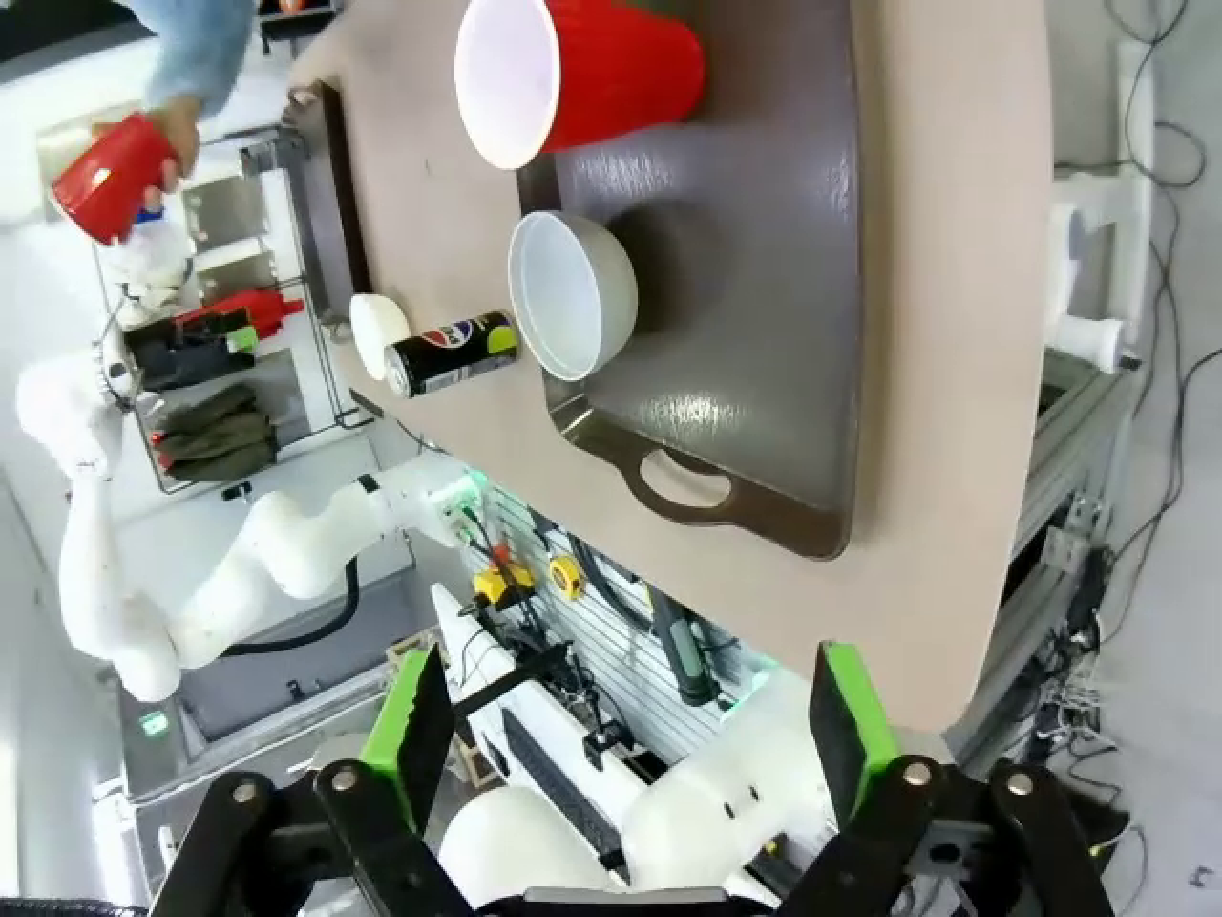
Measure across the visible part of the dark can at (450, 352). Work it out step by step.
Actual span ≈ 5.1 cm
Edges: (442, 326), (460, 381)
Apparent span = √((460 − 442)² + (381 − 326)²) = 58 px
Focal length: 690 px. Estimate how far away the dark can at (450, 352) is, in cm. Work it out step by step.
Depth = focal length × actual span / apparent span = 690 × 5.1 / 58 = 60.7 cm
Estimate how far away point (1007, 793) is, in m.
0.085
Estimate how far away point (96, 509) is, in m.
0.711
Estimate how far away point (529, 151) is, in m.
0.305
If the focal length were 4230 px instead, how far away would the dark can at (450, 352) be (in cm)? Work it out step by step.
Depth = focal length × actual span / apparent span = 4230 × 5.1 / 58 = 371.9 cm
